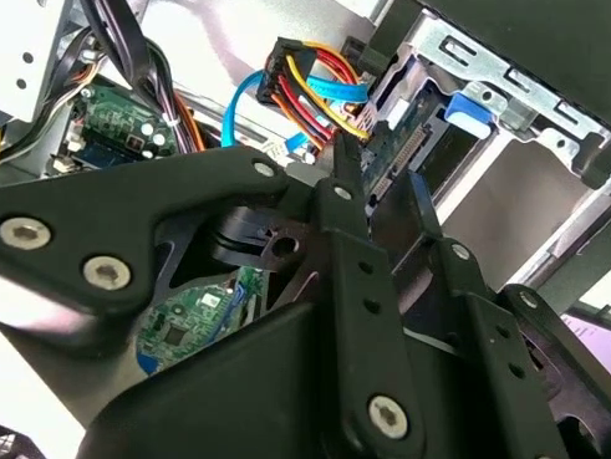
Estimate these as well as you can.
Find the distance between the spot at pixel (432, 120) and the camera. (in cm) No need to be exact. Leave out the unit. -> 18
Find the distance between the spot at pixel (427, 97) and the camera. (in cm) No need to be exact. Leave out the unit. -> 19
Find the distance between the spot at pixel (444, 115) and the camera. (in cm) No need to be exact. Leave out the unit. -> 17
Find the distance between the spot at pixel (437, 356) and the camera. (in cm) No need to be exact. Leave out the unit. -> 9
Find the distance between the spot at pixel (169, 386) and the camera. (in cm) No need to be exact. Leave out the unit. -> 7
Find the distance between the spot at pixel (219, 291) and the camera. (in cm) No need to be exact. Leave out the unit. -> 41
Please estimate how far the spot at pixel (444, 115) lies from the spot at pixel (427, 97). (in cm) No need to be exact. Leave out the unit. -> 2
